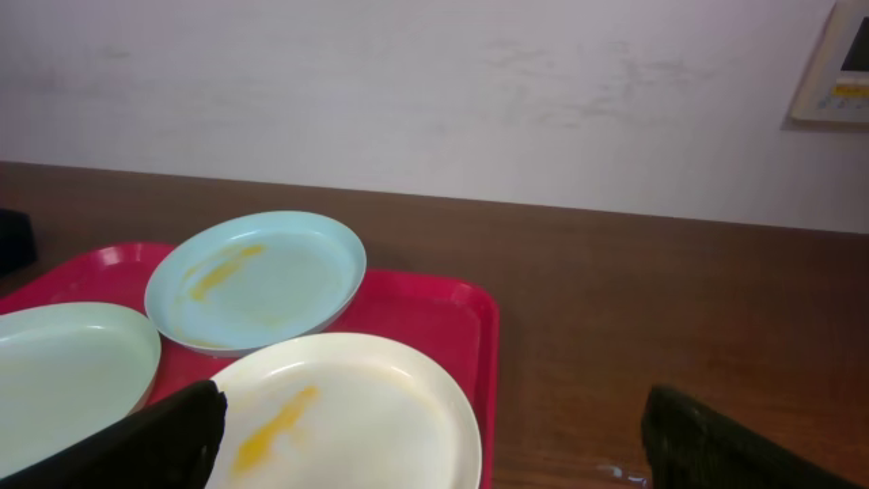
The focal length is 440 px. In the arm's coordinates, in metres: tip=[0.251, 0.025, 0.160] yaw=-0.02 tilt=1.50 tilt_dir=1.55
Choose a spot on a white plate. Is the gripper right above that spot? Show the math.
White plate: at (350, 419)
Where the gripper would land: below the picture
Gap right in the picture ≈ -0.049 m
Gap up in the picture ≈ 0.131 m
Picture right, in the arm's axes = (cos(yaw), sin(yaw)) = (cos(-0.02), sin(-0.02)) = (1.000, -0.020)
Picture up, in the arm's axes = (-sin(yaw), cos(yaw)) = (0.020, 1.000)
Move = gap right * picture right + gap up * picture up = -0.049 * (1.000, -0.020) + 0.131 * (0.020, 1.000) = (-0.046, 0.132) m
Goal = tip + move = (0.251, 0.025) + (-0.046, 0.132) = (0.205, 0.157) m
Length of the move = sqrt((-0.046)^2 + 0.132^2) = 0.140 m
Lined up (within 0.02 m)? 0.140 >= 0.02, so no
